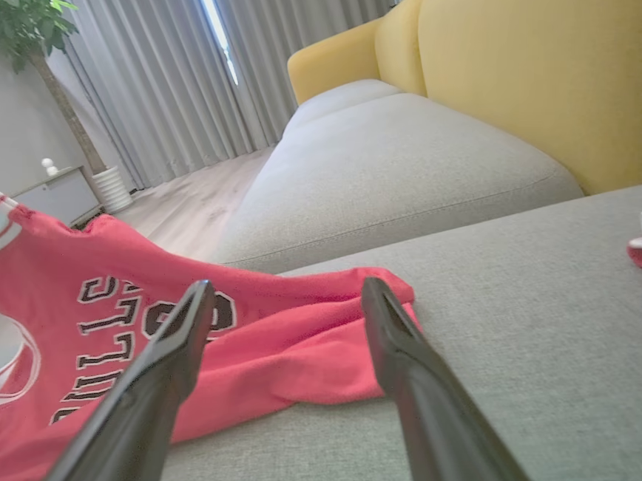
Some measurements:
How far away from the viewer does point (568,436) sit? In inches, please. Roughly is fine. 7
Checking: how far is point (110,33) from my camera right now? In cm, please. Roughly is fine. 312
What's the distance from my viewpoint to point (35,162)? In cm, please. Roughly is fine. 258
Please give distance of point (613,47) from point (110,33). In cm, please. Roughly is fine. 383
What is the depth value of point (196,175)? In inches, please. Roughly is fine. 132
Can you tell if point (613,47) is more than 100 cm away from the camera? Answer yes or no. No.
